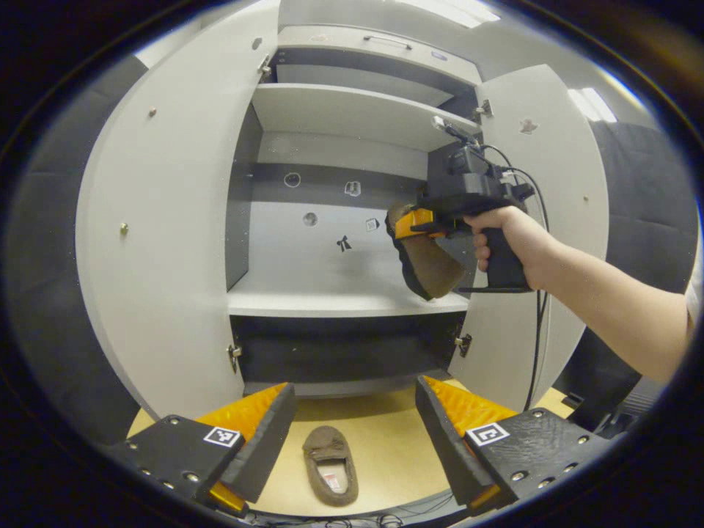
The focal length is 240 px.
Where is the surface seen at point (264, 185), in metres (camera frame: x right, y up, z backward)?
(-0.228, 0.232, -0.551)

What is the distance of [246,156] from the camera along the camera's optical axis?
0.418 metres

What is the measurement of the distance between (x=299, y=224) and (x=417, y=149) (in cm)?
42.6

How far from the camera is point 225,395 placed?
0.272 metres

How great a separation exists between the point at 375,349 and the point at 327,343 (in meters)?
0.129

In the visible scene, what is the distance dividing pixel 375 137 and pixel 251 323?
0.685 metres

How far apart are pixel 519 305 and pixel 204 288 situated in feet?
1.560

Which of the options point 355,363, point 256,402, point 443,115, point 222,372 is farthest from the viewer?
point 355,363

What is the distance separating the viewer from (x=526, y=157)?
0.288 meters

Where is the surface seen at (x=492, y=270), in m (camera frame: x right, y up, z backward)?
(0.150, -0.008, -0.218)

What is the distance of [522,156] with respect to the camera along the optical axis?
29.8cm

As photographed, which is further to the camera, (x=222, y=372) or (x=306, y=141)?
(x=306, y=141)

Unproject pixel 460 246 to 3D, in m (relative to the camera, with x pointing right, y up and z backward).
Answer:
(0.246, 0.047, -0.488)

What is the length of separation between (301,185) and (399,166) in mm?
278

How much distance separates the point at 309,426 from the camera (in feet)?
1.303

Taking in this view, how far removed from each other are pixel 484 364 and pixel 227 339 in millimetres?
477

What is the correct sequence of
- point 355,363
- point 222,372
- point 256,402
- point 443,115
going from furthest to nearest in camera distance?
point 355,363, point 443,115, point 222,372, point 256,402

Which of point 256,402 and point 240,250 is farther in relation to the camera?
point 240,250

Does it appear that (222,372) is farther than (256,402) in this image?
Yes

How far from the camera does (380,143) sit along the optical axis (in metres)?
0.577

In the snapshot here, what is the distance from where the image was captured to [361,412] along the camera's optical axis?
45.9 cm

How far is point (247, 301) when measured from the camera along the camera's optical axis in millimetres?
358

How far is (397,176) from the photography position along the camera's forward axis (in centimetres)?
60.6
